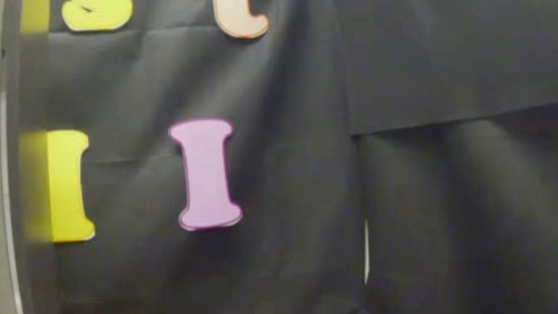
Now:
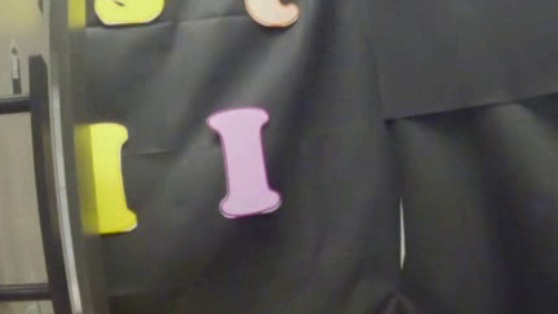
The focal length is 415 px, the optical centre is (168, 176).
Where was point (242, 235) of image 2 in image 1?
[201, 248]
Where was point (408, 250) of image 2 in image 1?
[372, 266]
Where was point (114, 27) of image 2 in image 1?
[80, 33]
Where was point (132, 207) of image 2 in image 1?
[90, 216]
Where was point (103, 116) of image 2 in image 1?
[63, 123]
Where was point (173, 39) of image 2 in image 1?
[140, 47]
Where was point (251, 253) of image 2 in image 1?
[210, 266]
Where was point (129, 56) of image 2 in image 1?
[95, 63]
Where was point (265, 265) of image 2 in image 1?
[224, 279]
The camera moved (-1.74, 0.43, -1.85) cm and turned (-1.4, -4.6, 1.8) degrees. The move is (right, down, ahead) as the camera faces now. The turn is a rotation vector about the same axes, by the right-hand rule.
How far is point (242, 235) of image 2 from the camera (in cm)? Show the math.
In image 1: (201, 248)
Lens distortion: too large to triangulate
Depth by eye ≈ 103.9 cm
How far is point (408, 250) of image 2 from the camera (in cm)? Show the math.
In image 1: (372, 266)
Lens distortion: too large to triangulate
Depth by eye ≈ 99.2 cm
